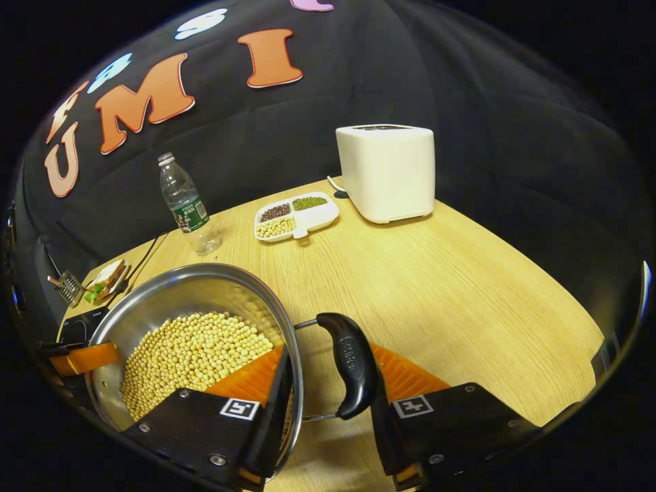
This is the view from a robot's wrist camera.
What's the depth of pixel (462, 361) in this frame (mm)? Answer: 136
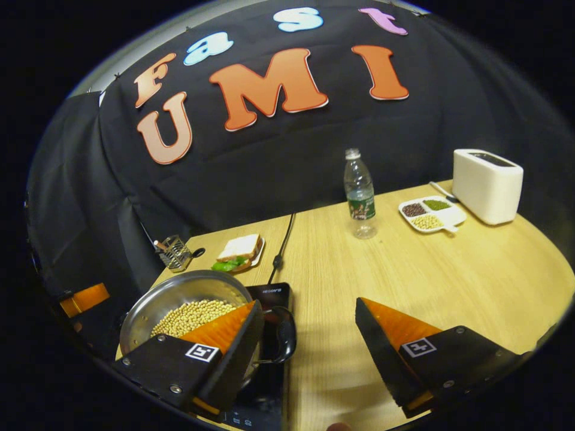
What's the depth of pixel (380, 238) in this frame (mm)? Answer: 409
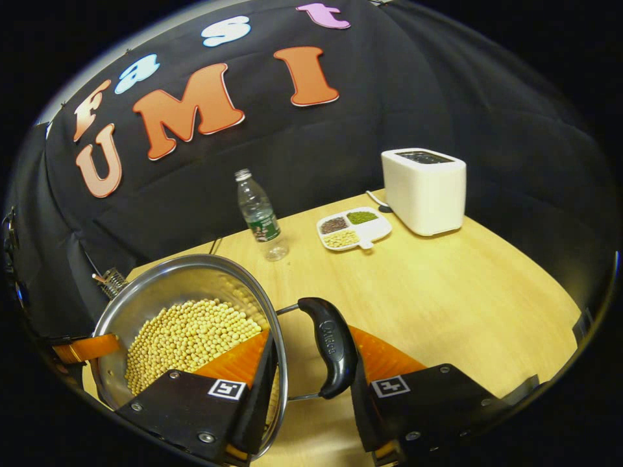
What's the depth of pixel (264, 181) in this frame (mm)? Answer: 663
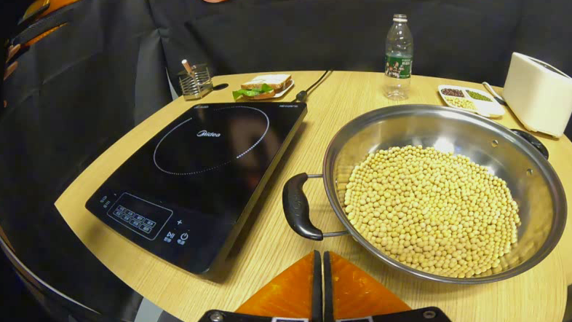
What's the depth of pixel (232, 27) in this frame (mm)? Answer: 738
